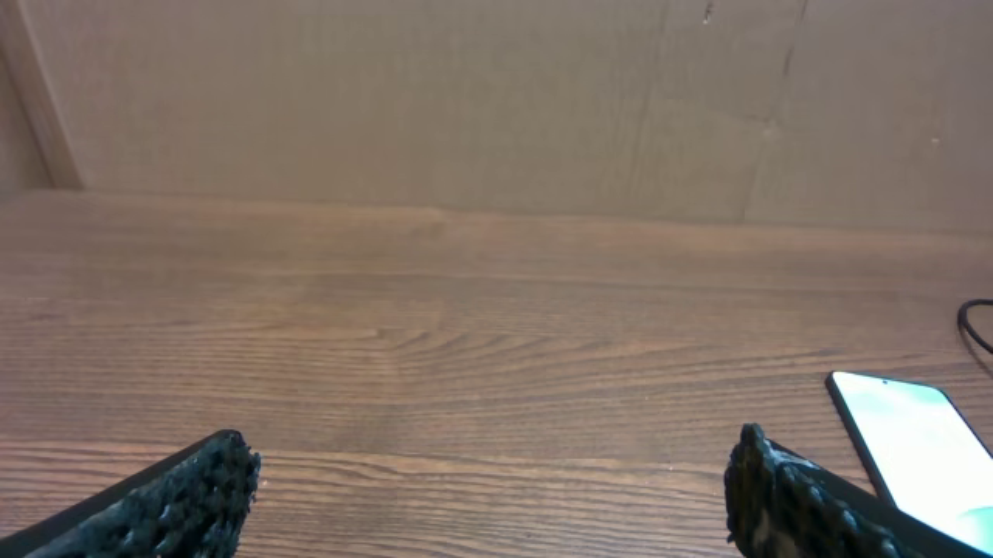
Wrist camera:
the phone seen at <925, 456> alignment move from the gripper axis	Right: 26 centimetres; down: 16 centimetres
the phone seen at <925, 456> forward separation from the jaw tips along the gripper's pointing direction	16 centimetres
